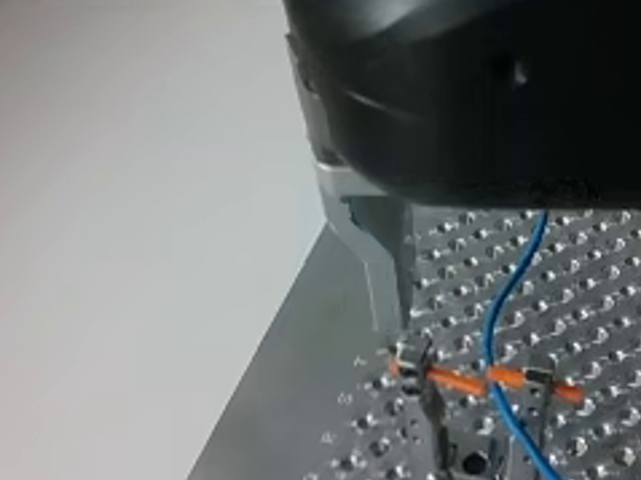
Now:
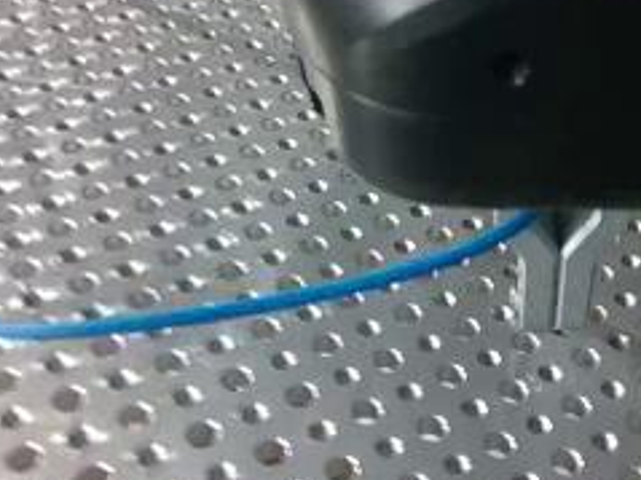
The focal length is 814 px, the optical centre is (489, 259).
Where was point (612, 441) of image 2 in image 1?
out of view
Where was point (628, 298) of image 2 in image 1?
out of view
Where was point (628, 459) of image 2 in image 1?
out of view
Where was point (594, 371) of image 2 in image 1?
out of view
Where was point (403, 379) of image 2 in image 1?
out of view
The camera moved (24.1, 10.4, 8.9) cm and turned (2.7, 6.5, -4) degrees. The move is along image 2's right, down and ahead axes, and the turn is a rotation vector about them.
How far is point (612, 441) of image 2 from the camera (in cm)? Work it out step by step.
In image 1: out of view, so can't triangulate
Depth by eye ≈ 24.3 cm
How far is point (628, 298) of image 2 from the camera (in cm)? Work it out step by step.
In image 1: out of view, so can't triangulate
Depth by eye ≈ 28.6 cm
